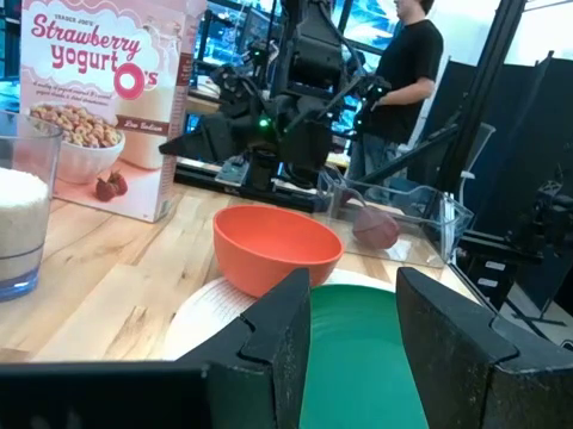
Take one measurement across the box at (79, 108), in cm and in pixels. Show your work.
Actual size ≈ 20.0 cm
Endpoints: (21, 107), (183, 111)
Size in the image = sqrt((183 - 21)^2 + (111 - 107)^2) = 162 px
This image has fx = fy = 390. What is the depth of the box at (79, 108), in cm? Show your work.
Depth = focal length * actual size / size in the image = 390 * 20.0 / 162 = 48.1 cm
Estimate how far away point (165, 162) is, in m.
0.54
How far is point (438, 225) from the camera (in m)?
0.70
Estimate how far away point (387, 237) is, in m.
0.65
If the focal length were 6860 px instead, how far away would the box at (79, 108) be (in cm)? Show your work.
Depth = focal length * actual size / size in the image = 6860 * 20.0 / 162 = 846.9 cm
